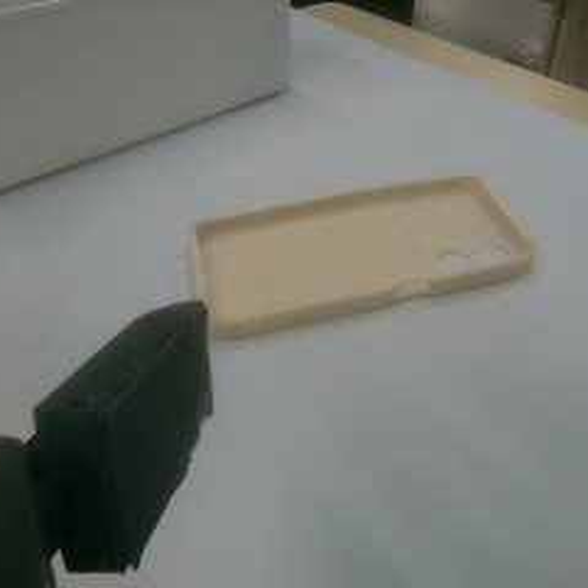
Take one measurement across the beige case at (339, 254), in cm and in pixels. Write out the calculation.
Physical size ≈ 16.7 cm
Edges: (197, 283), (512, 220)
Size in pixels = √((512 − 197)² + (283 − 220)²) = 321 px
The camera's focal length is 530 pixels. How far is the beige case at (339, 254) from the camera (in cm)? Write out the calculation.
Depth = focal length × physical size ÷ size in pixels = 530 × 16.7 ÷ 321 = 27.6 cm
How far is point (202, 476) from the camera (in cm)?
19.3
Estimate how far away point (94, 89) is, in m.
0.318
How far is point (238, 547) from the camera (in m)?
0.176
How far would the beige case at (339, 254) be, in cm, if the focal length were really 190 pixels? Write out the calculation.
Depth = focal length × physical size ÷ size in pixels = 190 × 16.7 ÷ 321 = 9.9 cm
